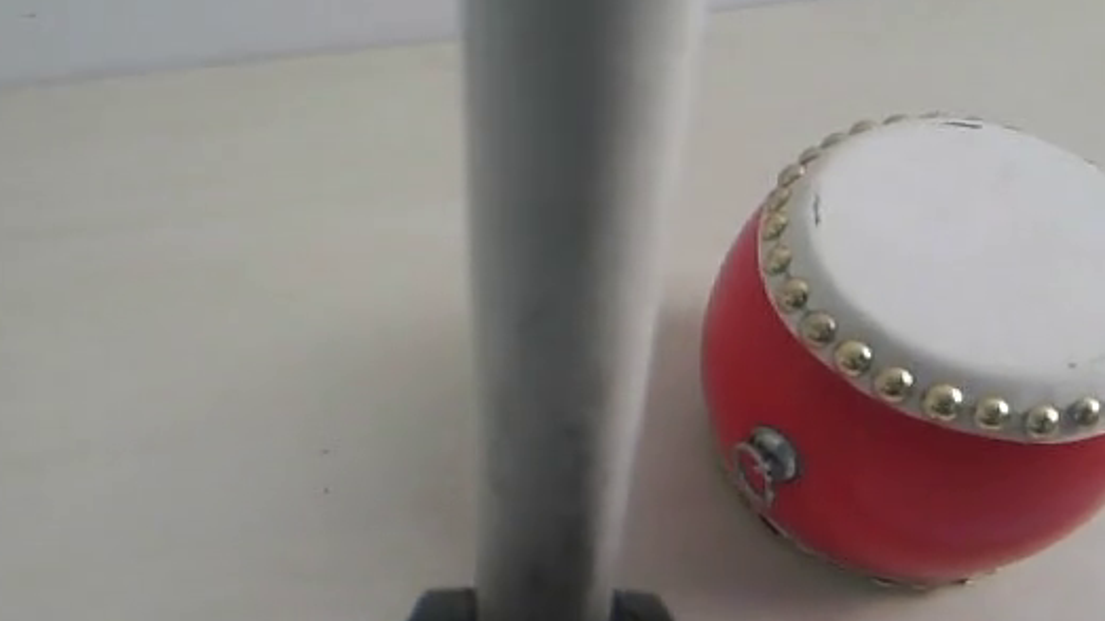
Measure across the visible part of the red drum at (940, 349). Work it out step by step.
Actual span ≈ 15.2 cm
Edge pixels: (842, 566), (1036, 139)
Apparent span = sqrt((1036 - 842)^2 + (566 - 139)^2) = 469 px
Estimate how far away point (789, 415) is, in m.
0.310
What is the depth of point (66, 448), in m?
0.379
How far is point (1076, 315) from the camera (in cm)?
29.2
